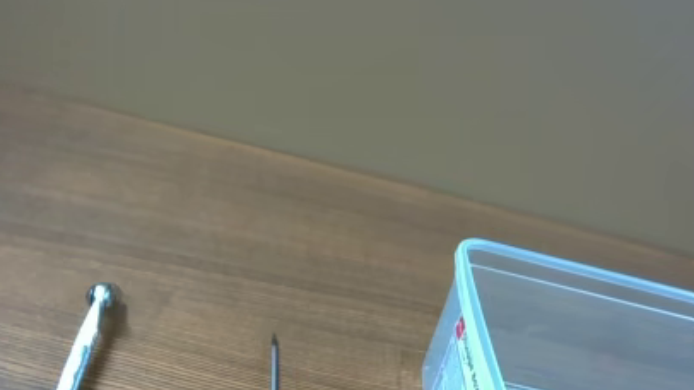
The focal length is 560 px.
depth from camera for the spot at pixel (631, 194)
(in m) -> Somewhere near 0.631 metres.
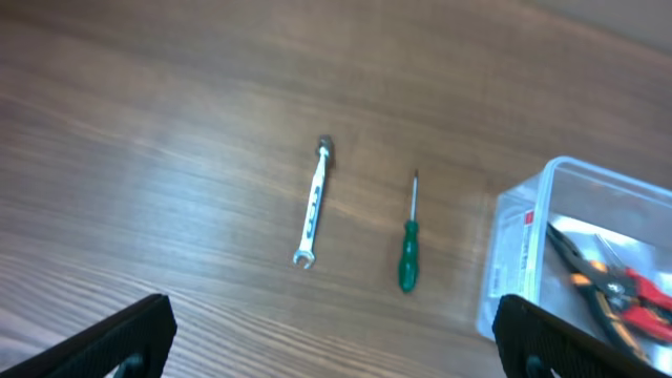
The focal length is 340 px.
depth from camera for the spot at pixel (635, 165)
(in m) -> Somewhere near 0.439 metres.
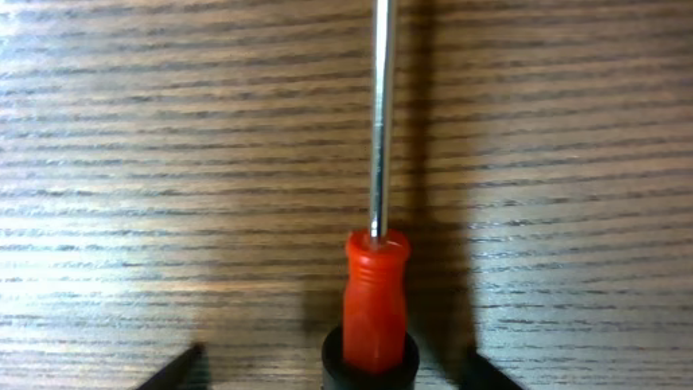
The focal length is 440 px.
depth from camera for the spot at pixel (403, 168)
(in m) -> Somewhere near 0.074 metres.
